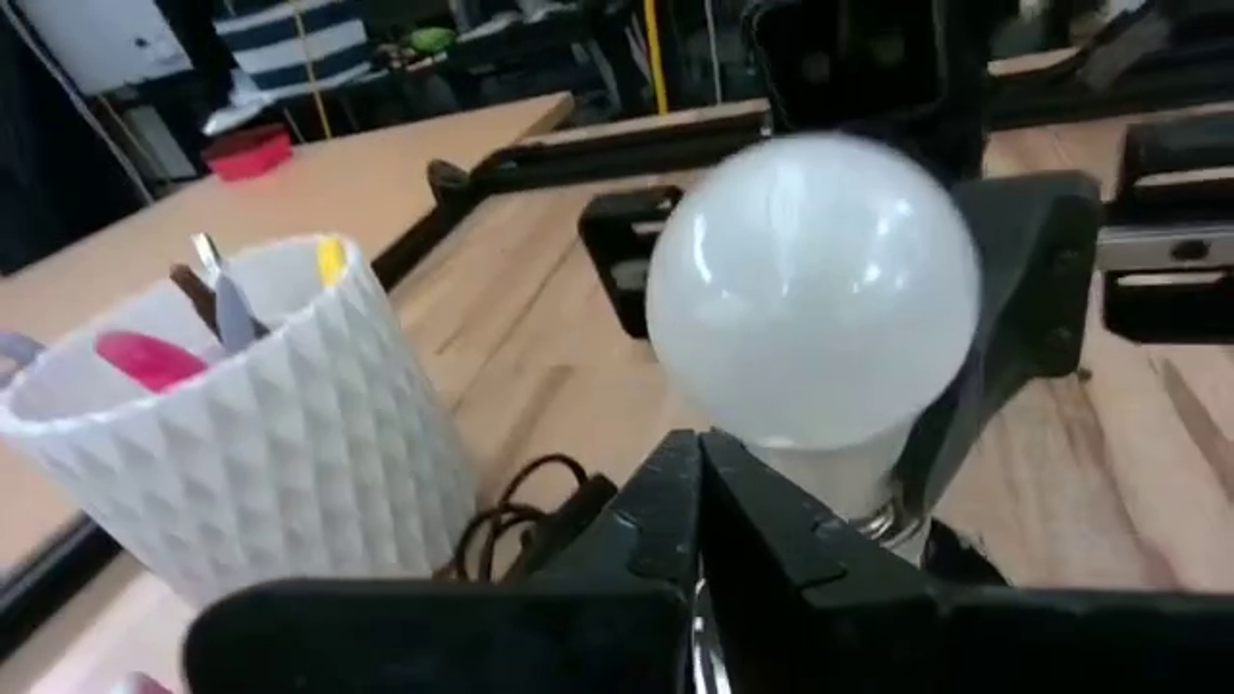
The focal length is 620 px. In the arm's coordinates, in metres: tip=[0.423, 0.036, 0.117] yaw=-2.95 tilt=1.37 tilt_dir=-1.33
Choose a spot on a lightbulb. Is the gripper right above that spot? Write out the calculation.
Lightbulb: pixel (816, 280)
Spot straight below the gripper: below the picture
Offset right in the picture ≈ 0.028 m
Offset up in the picture ≈ 0.009 m
Picture right, in the arm's axes = (cos(yaw), sin(yaw)) = (cos(-2.95), sin(-2.95)) = (-0.982, -0.190)
Picture up, in the arm's axes = (-sin(yaw), cos(yaw)) = (0.190, -0.982)
Move = offset right × picture right + offset up × picture up = 0.028 × (-0.982, -0.190) + 0.009 × (0.190, -0.982) = (-0.026, -0.014) m
Target = tip + move = (0.423, 0.036) + (-0.026, -0.014) = (0.397, 0.022) m
Length of the move = √((-0.026)² + (-0.014)²) = 0.030 m
Lined up (within 0.02 m)? 0.030 ≥ 0.02, so no
